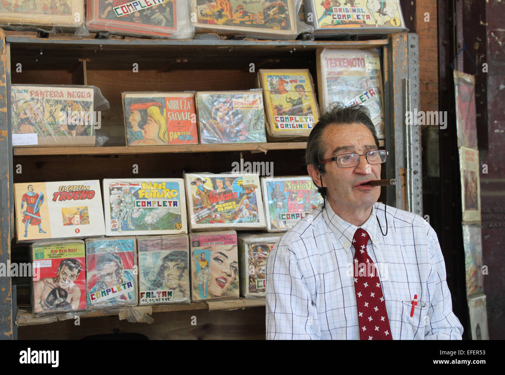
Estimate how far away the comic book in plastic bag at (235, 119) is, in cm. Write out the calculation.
Opposite edges: (197, 116), (264, 116)
Actual span: about 34.5 cm
Apparent span = 264 - 197 = 67 px
Focal length: about 500 px
Depth = focal length * actual span / apparent span = 500 * 34.5 / 67 = 257.5 cm
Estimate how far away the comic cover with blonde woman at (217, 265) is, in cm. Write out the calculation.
Opposite edges: (213, 231), (213, 300)
Actual span: about 34.0 cm
Apparent span = 300 - 231 = 69 px
Depth = focal length * actual span / apparent span = 500 * 34.0 / 69 = 246.4 cm
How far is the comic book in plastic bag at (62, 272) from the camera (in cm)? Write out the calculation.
Opposite edges: (59, 240), (59, 312)
Actual span: about 32.8 cm
Apparent span = 312 - 240 = 72 px
Depth = focal length * actual span / apparent span = 500 * 32.8 / 72 = 227.8 cm
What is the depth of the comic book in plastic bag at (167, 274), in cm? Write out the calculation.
Opposite edges: (163, 235), (163, 304)
Actual span: about 33.4 cm
Apparent span = 304 - 235 = 69 px
Depth = focal length * actual span / apparent span = 500 * 33.4 / 69 = 242.0 cm
